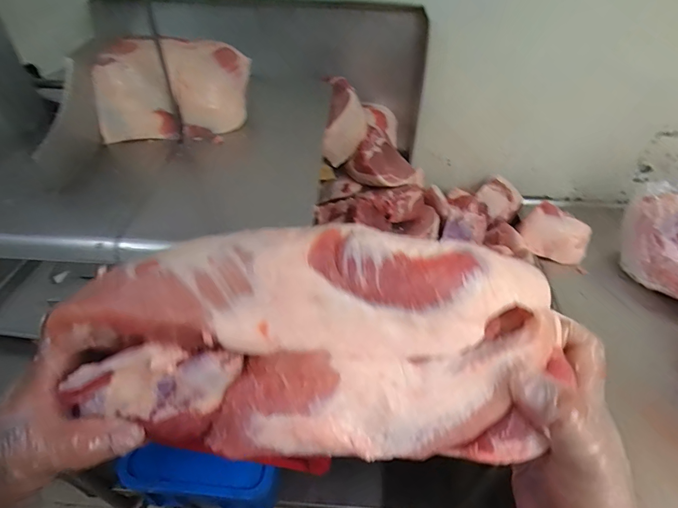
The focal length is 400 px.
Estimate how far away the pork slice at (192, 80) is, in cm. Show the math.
Opposite edges: (93, 92), (248, 83)
Physical size ~ 19.4 cm
Apparent size = sqrt((248 - 93)**2 + (92 - 83)**2) = 155 px
Depth = focal length * physical size / apparent size = 400 * 19.4 / 155 = 50.1 cm
